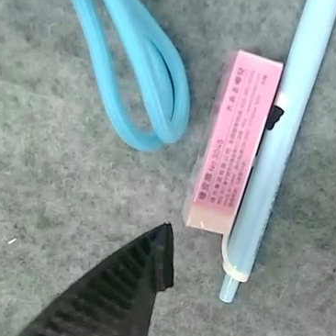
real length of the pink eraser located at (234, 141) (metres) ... 0.059
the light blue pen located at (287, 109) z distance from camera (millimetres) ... 138
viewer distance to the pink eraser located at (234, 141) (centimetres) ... 13.4
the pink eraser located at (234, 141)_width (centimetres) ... 1.6
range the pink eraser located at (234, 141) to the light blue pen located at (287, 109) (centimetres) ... 2.1
